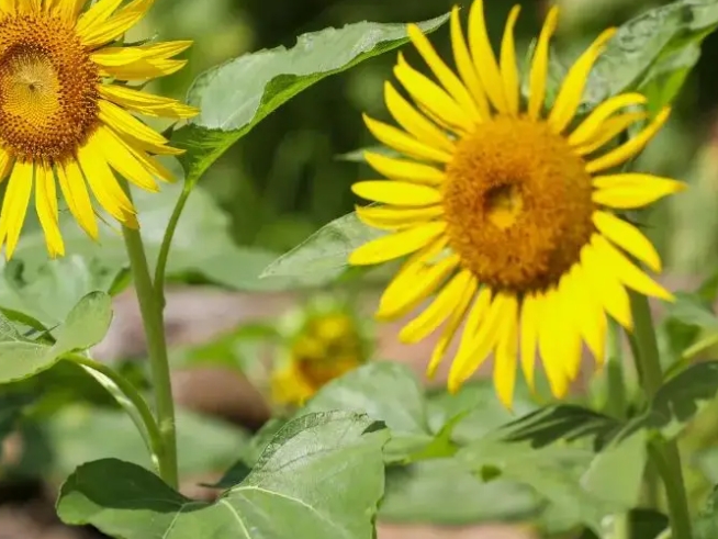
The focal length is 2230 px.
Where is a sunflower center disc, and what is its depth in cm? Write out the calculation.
Position in the image: (518, 204)
Opposite edges: (504, 119), (530, 290)
Size in the image = sqrt((530 - 504)**2 + (290 - 119)**2) = 173 px
True size ~ 6.4 cm
Depth = focal length * true size / size in the image = 2230 * 6.4 / 173 = 82.5 cm
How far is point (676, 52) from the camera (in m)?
0.86
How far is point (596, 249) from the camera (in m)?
0.81
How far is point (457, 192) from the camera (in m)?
0.82
